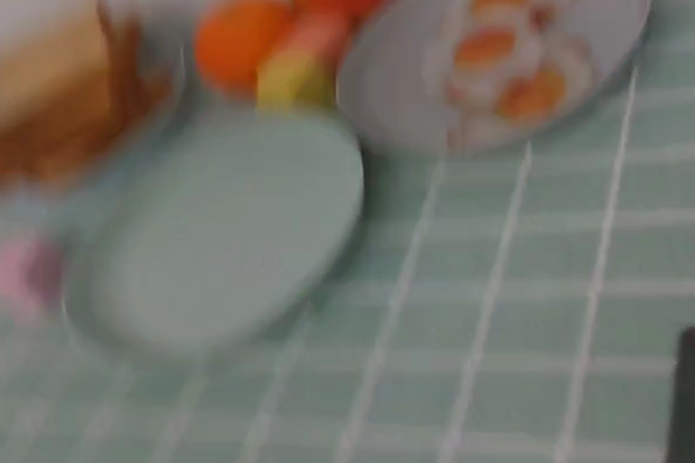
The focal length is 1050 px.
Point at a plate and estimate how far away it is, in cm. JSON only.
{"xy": [497, 45], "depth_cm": 57.0}
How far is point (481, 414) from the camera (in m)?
0.43
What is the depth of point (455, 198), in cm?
52.0
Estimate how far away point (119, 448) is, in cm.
50.5
